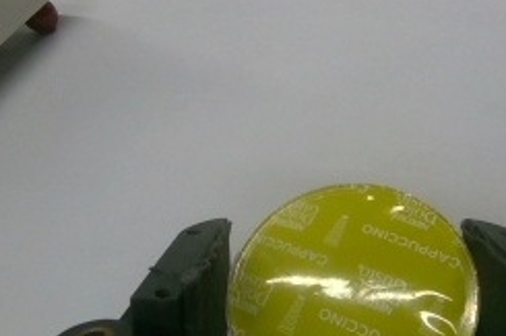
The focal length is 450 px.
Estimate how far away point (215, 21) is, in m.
0.230
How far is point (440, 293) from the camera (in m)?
0.083
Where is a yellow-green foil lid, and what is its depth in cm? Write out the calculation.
Position in the image: (354, 295)
Endpoints: (230, 300), (476, 300)
Apparent span = 476 - 230 = 246 px
Actual span ≈ 4.6 cm
Depth = focal length · actual span / apparent span = 450 · 4.6 / 246 = 8.4 cm
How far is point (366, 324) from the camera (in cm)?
8.2
